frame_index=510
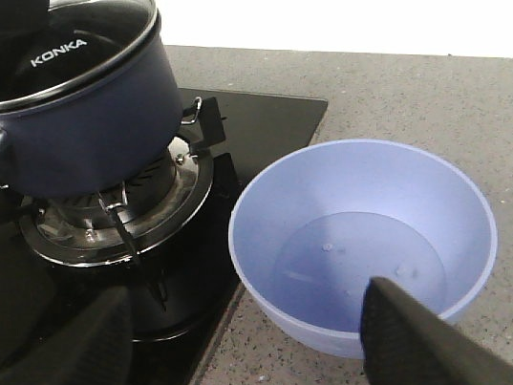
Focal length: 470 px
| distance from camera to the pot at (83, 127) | 29.0 cm |
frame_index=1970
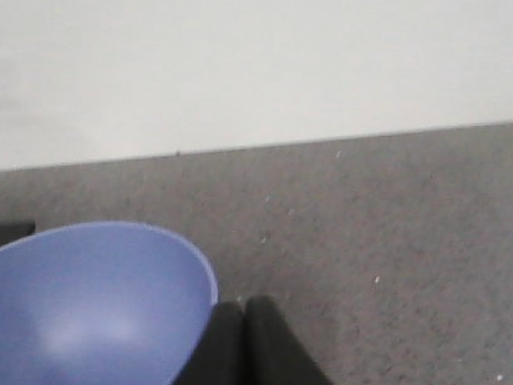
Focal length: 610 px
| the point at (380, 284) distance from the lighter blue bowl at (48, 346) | 20.1 cm |
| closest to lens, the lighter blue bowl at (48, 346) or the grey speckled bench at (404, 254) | The lighter blue bowl |
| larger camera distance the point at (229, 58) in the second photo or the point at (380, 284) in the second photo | The point at (229, 58) in the second photo |
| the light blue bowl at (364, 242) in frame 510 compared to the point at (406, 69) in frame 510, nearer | The light blue bowl at (364, 242) in frame 510 |
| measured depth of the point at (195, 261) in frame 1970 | 31.3 cm |
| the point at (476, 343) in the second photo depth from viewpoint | 34.0 cm |
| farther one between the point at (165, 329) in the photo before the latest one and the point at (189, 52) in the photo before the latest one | The point at (189, 52) in the photo before the latest one |
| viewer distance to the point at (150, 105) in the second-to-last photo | 32.3 cm |
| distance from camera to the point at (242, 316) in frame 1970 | 10.9 cm |
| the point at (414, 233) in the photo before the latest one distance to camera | 33.1 cm |
